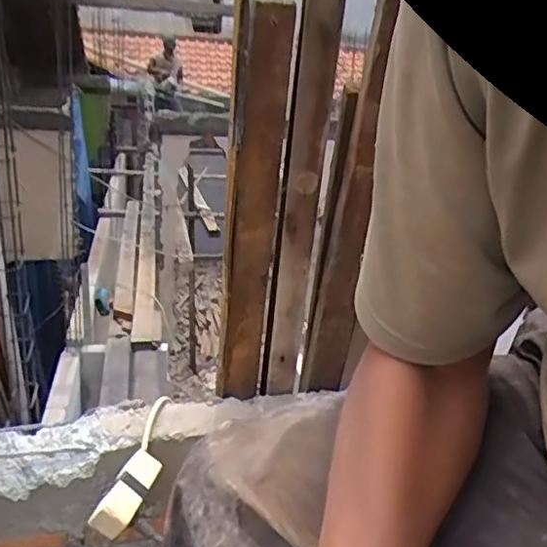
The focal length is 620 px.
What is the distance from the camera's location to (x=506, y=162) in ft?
0.92

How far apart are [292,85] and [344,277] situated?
286 mm

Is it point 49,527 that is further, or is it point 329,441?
point 49,527

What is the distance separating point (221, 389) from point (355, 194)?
15.78 inches

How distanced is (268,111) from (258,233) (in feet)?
0.58

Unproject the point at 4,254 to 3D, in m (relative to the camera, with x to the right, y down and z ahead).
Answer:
(-0.832, -0.057, 1.940)

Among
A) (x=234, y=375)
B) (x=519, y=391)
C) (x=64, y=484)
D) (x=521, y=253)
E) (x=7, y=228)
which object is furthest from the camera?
(x=7, y=228)

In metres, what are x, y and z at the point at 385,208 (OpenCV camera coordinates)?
(0.067, -0.039, 0.371)

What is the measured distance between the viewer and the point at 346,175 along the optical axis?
2.652ft

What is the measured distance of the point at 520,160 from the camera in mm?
277

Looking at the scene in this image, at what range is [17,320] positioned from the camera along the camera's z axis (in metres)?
2.01

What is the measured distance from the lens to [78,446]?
0.89 metres

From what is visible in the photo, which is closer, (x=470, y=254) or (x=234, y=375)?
(x=470, y=254)

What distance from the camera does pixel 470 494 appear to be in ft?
1.42

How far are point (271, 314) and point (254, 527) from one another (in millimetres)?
505

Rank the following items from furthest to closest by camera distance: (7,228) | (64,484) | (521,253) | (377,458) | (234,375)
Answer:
(7,228) → (234,375) → (64,484) → (377,458) → (521,253)

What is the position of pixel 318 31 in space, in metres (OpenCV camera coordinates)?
(0.050, -0.272, 0.704)

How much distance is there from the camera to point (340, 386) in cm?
103.7

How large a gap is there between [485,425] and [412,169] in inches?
8.76

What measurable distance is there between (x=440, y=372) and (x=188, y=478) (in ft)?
0.72

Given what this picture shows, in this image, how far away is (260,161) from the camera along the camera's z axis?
0.79 m

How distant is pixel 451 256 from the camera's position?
337 mm

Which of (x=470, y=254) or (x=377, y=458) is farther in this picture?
(x=377, y=458)
